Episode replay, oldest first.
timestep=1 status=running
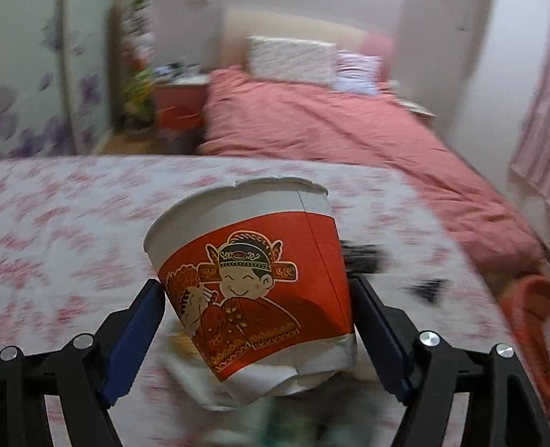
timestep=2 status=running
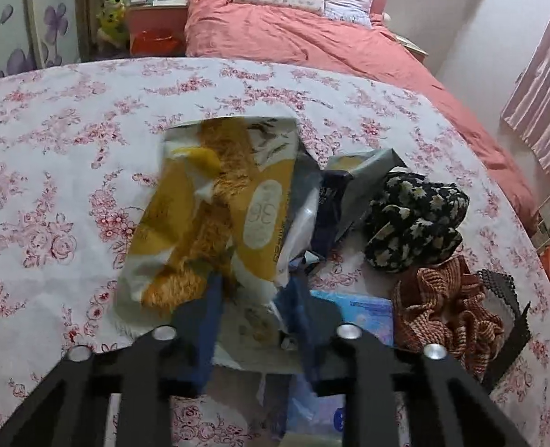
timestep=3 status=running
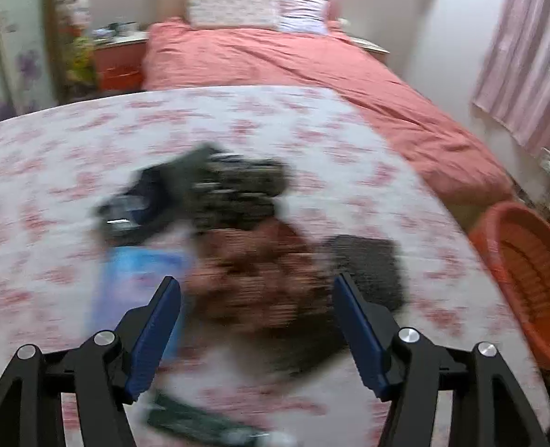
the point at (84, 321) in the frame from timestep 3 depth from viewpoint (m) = 0.15
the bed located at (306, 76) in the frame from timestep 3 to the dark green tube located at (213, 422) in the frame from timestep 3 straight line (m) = 1.36
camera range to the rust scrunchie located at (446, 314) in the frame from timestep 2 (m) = 0.14
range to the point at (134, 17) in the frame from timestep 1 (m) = 1.52
